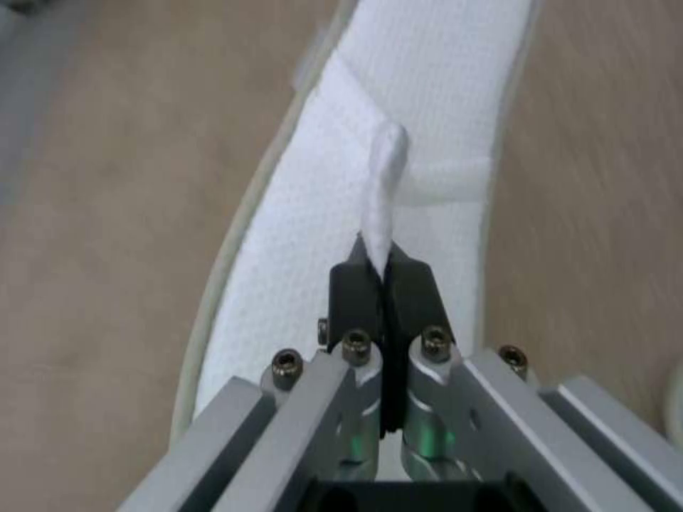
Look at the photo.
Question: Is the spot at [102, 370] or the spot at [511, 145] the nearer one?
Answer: the spot at [511, 145]

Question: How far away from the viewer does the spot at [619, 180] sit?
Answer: ~27.1 cm

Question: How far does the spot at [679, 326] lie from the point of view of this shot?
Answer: ~22.1 cm

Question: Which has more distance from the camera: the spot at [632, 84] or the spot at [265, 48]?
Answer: the spot at [265, 48]

